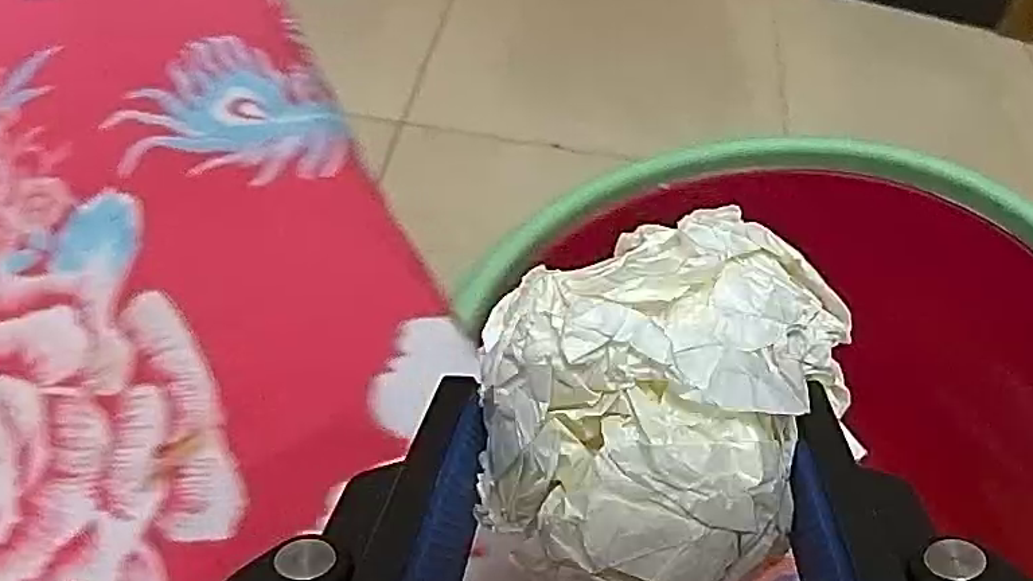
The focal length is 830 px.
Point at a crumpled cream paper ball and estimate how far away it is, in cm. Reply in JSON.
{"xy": [658, 410], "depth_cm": 9.7}
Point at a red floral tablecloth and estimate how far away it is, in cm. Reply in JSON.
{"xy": [27, 502], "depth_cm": 14.8}
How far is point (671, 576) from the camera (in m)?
0.09
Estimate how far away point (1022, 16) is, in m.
1.37
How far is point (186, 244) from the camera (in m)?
0.21
